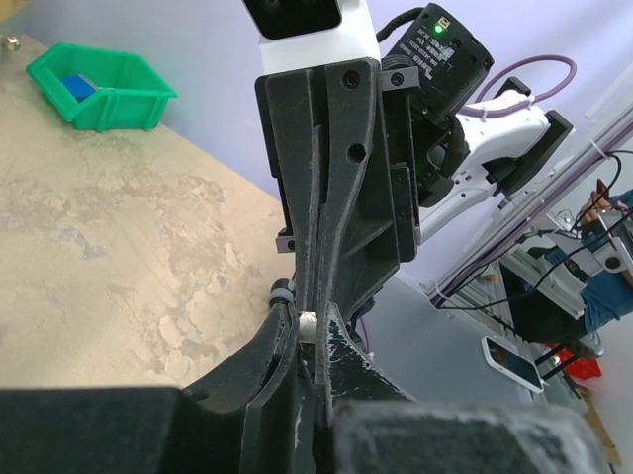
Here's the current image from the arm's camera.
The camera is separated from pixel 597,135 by 0.67 m.
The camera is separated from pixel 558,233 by 0.78 m.
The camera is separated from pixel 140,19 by 0.75 m.
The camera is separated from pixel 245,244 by 0.70 m.
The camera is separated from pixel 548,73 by 0.71 m.
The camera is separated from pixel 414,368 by 0.70 m.
